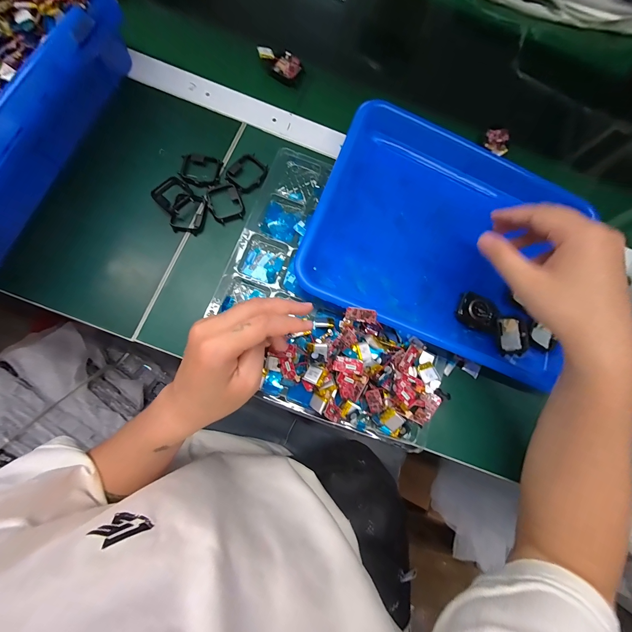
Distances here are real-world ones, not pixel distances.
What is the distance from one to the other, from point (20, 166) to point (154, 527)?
1.149 ft

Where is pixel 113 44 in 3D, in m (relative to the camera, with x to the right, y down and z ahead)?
(-0.223, -0.299, 0.313)

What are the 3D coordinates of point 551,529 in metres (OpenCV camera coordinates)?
(0.203, 0.185, 0.245)

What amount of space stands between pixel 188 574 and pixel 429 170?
46.0 cm

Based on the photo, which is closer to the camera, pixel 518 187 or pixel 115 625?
pixel 115 625

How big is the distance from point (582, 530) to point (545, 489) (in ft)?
0.11

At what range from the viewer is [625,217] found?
2.431ft

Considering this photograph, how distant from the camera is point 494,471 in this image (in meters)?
0.30

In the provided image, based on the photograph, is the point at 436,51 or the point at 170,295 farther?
the point at 436,51

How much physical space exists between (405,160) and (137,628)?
0.47m

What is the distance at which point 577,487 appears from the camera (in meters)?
0.23

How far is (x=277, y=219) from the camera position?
0.33 metres

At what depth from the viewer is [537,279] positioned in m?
0.22

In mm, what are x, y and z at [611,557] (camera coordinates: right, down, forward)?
(230, 188, 221)

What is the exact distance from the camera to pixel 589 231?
20.0cm

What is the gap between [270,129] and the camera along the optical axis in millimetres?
357

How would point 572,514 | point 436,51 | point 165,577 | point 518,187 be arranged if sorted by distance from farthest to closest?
point 436,51 → point 518,187 → point 572,514 → point 165,577

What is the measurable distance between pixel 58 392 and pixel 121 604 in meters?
0.65

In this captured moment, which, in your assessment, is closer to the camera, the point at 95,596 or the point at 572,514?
the point at 95,596

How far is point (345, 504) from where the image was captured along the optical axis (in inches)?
14.44

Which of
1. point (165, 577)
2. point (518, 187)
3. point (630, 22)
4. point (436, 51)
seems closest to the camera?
point (165, 577)

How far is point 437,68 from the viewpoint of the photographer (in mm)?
977

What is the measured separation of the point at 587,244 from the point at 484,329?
0.13 meters
